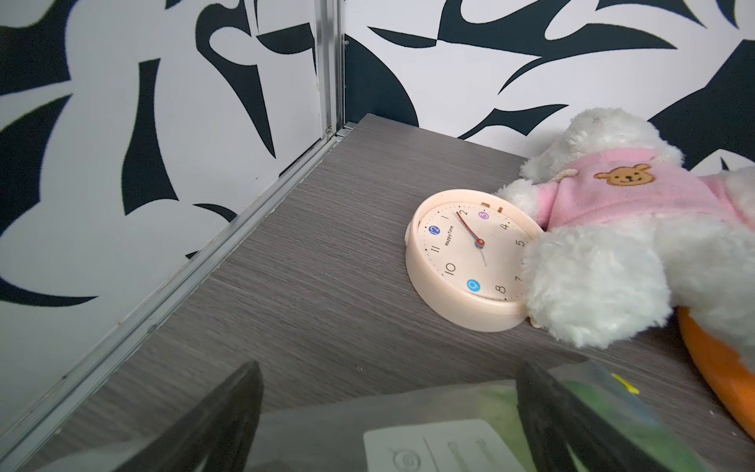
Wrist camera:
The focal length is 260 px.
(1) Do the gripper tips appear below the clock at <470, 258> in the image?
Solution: yes
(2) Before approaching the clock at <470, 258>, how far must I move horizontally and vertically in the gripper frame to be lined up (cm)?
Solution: right by 6.6 cm and down by 2.4 cm
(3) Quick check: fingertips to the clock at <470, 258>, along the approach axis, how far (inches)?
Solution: approx. 4.3 in
